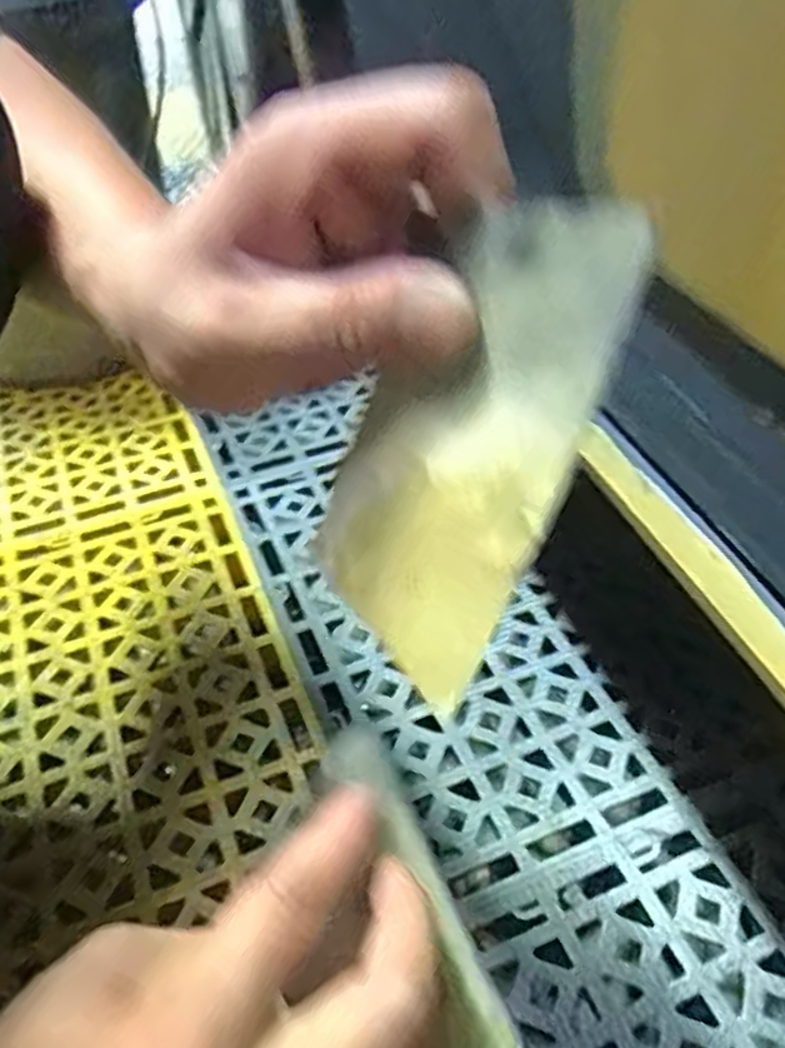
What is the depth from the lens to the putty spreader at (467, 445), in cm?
20.3
